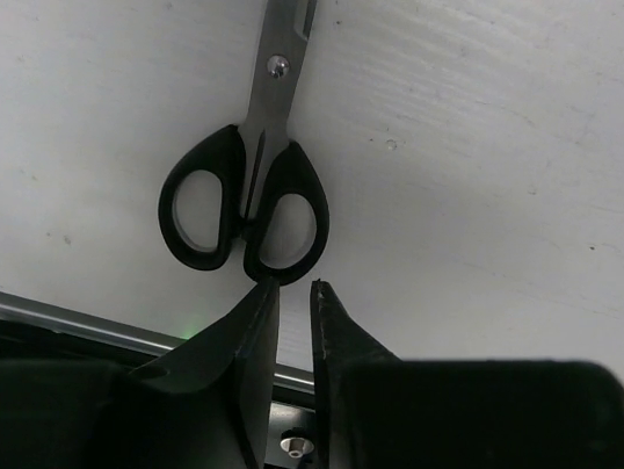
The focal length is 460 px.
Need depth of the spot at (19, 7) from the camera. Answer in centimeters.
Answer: 13.8
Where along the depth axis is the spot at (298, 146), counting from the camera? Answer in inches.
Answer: 6.2
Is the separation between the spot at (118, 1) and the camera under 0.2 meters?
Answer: Yes.
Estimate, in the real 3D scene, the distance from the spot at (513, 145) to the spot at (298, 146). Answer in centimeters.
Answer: 7.3
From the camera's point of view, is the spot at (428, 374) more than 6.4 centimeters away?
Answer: No.
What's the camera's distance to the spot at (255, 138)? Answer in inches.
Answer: 6.1
